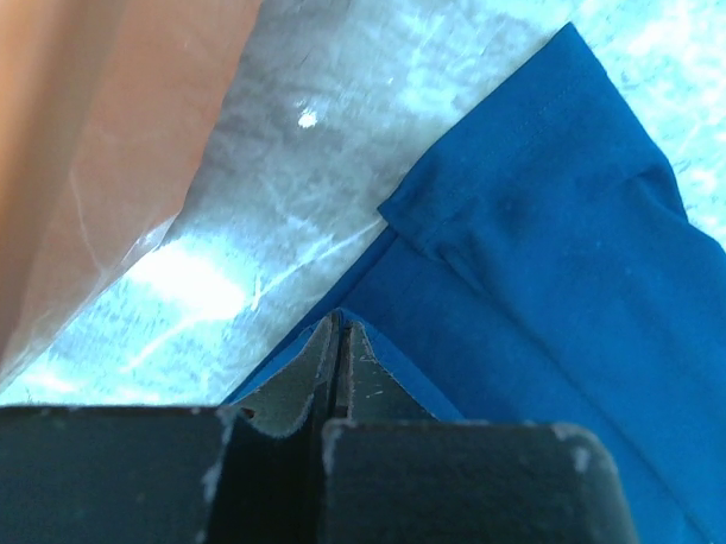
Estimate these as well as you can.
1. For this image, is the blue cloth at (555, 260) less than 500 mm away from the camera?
Yep
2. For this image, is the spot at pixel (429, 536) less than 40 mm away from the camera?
Yep
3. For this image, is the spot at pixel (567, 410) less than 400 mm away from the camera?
Yep
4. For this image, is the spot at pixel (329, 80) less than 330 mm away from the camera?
Yep
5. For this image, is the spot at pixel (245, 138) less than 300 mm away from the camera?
Yep
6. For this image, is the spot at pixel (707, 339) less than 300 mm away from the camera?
Yep
